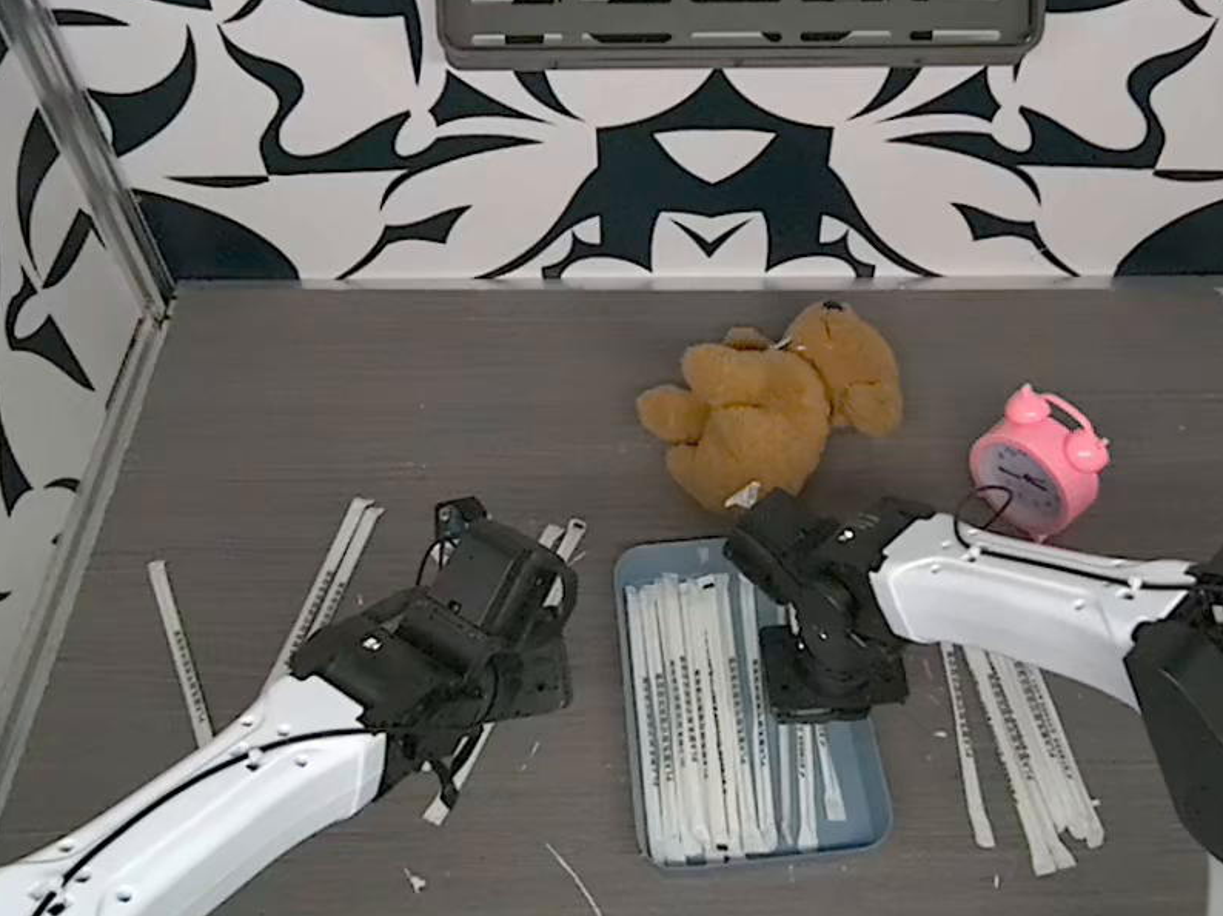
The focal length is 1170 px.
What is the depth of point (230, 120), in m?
1.117
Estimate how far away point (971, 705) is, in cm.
93.6
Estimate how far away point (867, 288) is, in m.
1.277
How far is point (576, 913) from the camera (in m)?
0.840
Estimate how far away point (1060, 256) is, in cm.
126.4
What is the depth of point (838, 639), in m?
0.708
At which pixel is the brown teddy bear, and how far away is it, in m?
(749, 422), 0.973 m
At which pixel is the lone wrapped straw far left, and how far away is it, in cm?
(162, 585), 99.9 cm
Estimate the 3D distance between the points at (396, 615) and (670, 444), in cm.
44.3
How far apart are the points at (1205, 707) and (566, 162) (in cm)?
82.7
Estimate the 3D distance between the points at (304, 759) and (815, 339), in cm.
64.7
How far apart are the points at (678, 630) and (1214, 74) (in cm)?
71.3
